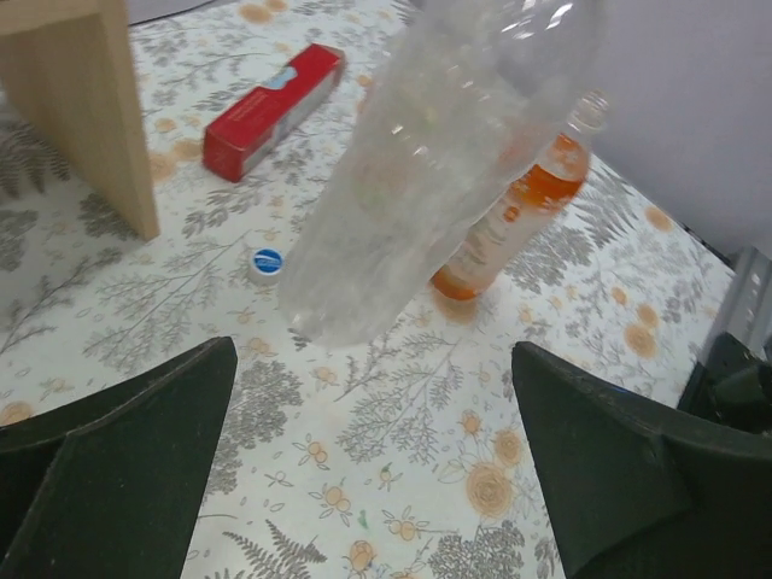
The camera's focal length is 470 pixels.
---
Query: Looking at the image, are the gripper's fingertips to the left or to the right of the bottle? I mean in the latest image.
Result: left
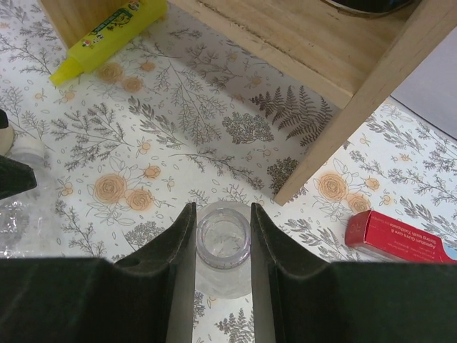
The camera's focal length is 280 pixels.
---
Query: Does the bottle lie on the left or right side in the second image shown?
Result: left
